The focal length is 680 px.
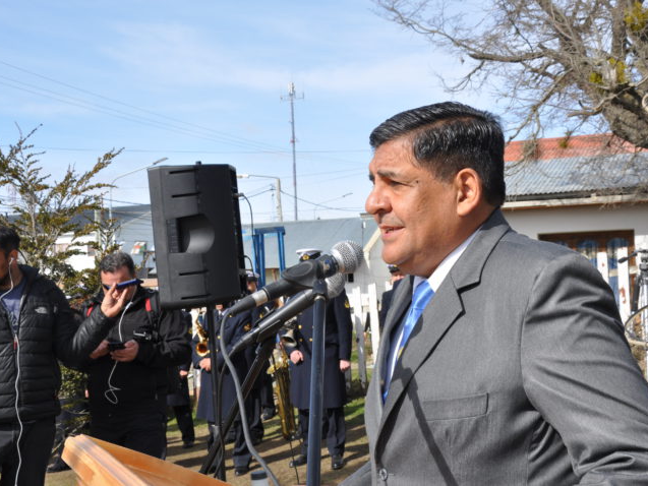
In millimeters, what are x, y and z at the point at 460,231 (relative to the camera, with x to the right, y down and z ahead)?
(347, -30, 1725)

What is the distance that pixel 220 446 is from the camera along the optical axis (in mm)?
2596

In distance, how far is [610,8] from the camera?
10690 mm

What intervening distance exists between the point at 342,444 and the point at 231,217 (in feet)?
14.8

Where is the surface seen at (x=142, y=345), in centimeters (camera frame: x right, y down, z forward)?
(-131, 74, 495)

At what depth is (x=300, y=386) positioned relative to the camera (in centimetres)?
787

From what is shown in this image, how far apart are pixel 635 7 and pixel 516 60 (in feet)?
7.18

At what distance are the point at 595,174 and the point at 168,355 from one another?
468 inches

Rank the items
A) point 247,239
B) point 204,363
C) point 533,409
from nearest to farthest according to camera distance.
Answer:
point 533,409 → point 204,363 → point 247,239

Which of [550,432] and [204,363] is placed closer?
[550,432]

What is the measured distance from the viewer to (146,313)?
5.21 m

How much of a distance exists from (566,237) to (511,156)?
411 cm

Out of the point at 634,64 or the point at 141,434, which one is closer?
the point at 141,434

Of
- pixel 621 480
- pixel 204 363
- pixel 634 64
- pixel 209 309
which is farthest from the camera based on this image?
pixel 634 64

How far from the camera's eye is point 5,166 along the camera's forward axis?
290 inches

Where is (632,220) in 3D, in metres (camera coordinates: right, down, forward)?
(7.47, -0.55, 16.35)

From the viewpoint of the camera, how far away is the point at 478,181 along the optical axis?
1.69 metres

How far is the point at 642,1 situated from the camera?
10882 millimetres

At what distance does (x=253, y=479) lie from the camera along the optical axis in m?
2.13

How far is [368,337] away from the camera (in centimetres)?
1742

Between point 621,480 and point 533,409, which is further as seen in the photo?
point 533,409

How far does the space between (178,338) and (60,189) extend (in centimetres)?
340

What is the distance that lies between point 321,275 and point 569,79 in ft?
34.7
